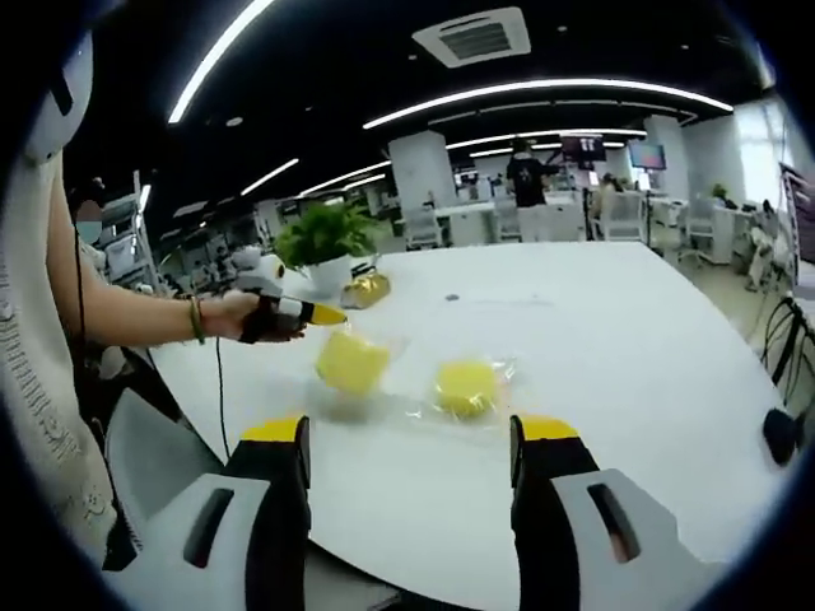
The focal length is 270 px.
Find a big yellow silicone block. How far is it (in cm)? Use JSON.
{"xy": [352, 363], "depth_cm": 36.0}
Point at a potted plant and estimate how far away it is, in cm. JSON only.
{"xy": [318, 245], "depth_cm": 80.3}
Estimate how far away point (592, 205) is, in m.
2.428
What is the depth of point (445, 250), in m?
1.233
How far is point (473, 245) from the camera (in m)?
3.265
